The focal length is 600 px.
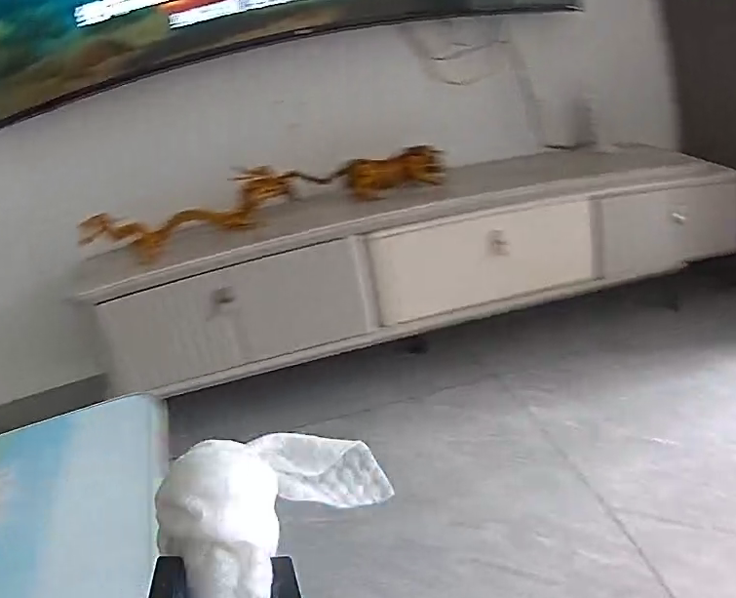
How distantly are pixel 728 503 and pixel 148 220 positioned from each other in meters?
1.392

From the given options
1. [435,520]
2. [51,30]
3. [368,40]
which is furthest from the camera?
[368,40]

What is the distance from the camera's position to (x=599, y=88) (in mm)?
1639

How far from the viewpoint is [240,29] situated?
1273mm

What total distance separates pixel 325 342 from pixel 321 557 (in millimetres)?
532

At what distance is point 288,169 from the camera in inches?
57.32

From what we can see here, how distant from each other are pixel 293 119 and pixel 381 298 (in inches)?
19.16

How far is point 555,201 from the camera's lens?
1380 millimetres

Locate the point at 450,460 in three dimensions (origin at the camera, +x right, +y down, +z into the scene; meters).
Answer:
(0.164, 0.299, 1.114)

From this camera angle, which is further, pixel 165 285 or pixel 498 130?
pixel 498 130

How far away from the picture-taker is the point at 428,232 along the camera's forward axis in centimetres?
133.0

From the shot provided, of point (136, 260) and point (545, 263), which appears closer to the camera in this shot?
point (136, 260)

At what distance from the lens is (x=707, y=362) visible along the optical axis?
1312 millimetres

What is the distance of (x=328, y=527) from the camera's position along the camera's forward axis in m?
0.982

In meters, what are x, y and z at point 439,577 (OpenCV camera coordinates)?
(0.124, 0.413, 0.848)

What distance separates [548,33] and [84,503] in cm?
164.9

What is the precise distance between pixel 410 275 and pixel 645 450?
2.050 ft

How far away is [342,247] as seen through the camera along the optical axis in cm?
128.2

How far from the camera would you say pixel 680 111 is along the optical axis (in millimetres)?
1725

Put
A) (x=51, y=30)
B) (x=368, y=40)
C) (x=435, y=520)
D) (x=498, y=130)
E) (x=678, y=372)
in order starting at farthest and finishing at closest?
(x=498, y=130)
(x=368, y=40)
(x=678, y=372)
(x=51, y=30)
(x=435, y=520)

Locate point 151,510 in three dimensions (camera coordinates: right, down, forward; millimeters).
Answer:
(-151, 149, 386)

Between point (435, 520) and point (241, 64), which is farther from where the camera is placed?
point (241, 64)

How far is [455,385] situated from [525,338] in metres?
0.293
